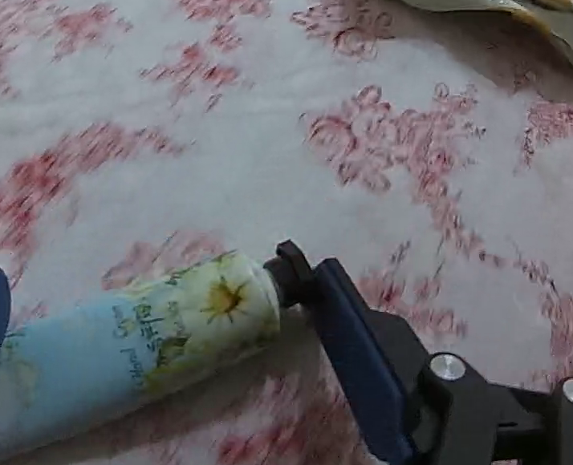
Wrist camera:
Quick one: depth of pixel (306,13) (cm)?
17.6 centimetres
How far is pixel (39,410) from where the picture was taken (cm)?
9.3 centimetres
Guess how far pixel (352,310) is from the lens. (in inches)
4.0 inches
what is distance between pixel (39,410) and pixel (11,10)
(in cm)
16.1 centimetres
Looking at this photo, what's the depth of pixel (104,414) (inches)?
3.9 inches
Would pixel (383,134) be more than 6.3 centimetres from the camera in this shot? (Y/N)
Y
